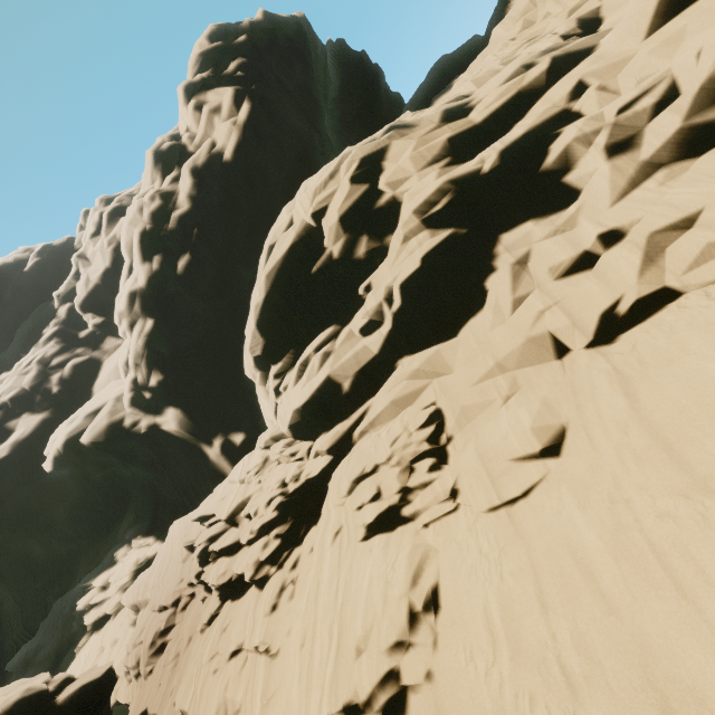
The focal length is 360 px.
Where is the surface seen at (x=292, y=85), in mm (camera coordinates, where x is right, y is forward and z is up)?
(-6770, 37031, 28178)

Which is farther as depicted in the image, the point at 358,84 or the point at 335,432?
the point at 358,84

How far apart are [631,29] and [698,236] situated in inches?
286

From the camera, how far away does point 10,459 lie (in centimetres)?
3975

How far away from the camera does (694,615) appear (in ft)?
16.3

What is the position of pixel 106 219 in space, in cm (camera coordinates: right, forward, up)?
(-3418, 4872, 1880)

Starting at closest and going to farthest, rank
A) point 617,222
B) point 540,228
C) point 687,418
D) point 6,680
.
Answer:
1. point 687,418
2. point 617,222
3. point 540,228
4. point 6,680

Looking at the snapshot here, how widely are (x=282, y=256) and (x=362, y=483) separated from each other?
11.1m

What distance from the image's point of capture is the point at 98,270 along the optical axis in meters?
48.4

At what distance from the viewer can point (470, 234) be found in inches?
495

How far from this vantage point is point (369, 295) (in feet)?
49.1

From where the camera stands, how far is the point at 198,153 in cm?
3266

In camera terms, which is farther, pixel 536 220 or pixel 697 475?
pixel 536 220

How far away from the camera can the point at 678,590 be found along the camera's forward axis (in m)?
5.26

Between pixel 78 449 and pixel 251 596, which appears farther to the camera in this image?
pixel 78 449

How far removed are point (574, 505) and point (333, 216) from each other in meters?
13.6

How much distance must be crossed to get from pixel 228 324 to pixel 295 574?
2584cm

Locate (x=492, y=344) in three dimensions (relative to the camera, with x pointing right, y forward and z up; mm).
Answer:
(4433, 11773, 423)

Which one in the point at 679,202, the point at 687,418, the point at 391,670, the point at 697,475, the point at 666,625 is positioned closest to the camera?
the point at 666,625

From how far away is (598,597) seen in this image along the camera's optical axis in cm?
609

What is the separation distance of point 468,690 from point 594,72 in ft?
54.6

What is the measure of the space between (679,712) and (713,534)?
235 centimetres

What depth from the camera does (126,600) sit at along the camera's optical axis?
23.1m
